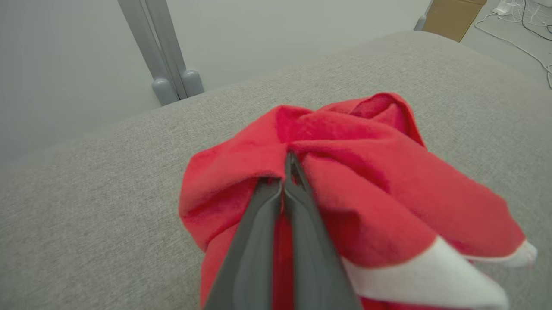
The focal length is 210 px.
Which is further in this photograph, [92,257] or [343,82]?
[343,82]

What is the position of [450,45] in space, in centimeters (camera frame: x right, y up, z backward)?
(33.0, 19.3, -38.4)

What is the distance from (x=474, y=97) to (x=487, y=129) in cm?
6.4

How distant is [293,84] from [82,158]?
234 millimetres

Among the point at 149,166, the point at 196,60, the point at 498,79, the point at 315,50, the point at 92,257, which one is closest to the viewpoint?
the point at 92,257

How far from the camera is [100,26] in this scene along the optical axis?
0.353 metres

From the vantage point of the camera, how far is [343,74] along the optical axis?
0.288m

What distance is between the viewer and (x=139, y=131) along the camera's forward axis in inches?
8.20

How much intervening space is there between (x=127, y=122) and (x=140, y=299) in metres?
0.174

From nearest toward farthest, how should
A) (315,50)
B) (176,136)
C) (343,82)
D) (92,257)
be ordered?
1. (92,257)
2. (176,136)
3. (343,82)
4. (315,50)

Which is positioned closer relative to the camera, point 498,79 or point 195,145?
point 195,145

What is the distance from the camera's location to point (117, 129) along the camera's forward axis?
21.2 cm

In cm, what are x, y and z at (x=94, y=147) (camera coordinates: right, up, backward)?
(-17.2, 0.0, -19.4)

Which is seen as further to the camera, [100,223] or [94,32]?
[94,32]

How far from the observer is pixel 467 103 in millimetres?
257

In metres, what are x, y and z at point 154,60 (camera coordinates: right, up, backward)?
(-0.258, 0.187, -0.441)

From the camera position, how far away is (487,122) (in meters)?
0.236

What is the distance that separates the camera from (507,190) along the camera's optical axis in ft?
0.584

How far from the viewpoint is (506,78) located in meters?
0.317

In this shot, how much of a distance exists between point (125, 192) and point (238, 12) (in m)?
0.455

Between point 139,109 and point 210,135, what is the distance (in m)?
0.396

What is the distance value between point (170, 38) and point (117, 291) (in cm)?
45.8

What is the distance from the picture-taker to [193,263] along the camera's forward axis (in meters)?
0.130
